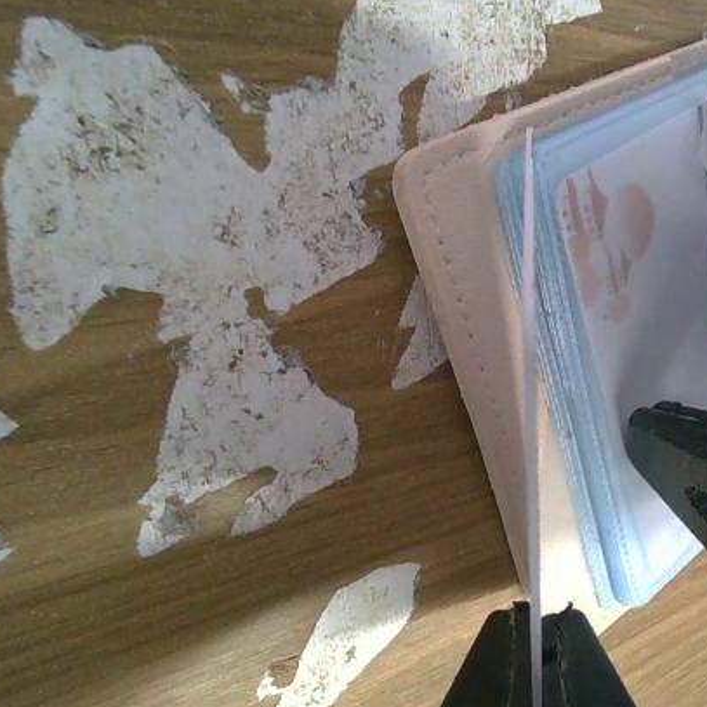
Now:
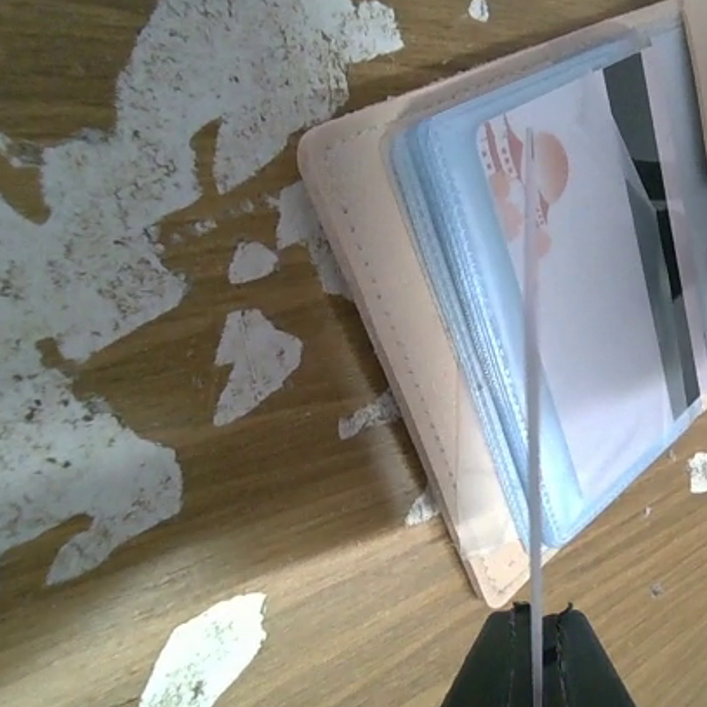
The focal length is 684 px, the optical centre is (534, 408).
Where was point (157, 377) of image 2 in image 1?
[346, 335]
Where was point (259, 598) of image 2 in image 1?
[414, 568]
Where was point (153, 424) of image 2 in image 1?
[338, 382]
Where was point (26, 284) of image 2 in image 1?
[242, 231]
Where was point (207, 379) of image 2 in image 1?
[390, 341]
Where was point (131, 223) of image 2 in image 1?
[339, 176]
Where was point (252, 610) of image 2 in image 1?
[407, 579]
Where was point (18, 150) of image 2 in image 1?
[249, 95]
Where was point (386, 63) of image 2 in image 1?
[584, 26]
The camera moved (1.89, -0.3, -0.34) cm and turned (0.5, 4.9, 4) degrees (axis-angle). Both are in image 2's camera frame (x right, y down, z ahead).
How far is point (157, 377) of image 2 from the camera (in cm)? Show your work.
Match in image 1: (346, 335)
Lens distortion: small
Without the rotation = (346, 335) rotated by (-0.5, -4.9, -4) degrees = (277, 355)
Disparity in x = 277 - 157 = 120 px
Pixels from centre = 277 - 534 = -257 px
Depth = (focal length * move right - pixels from centre * move ahead) / disparity = (684 * 1.89 - (-257) * (-0.34)) / 120 = (1292.76 - 87.38) / 120 = 1205.38 / 120 = 10.0 cm
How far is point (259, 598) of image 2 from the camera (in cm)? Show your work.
Match in image 1: (414, 568)
Lens distortion: small
Without the rotation = (414, 568) rotated by (-0.5, -4.9, -4) degrees = (364, 588)
Disparity in x = 364 - 259 = 105 px
Pixels from centre = 364 - 534 = -170 px
Depth = (focal length * move right - pixels from centre * move ahead) / disparity = (684 * 1.89 - (-170) * (-0.34)) / 105 = (1292.76 - 57.8) / 105 = 1234.96 / 105 = 11.8 cm
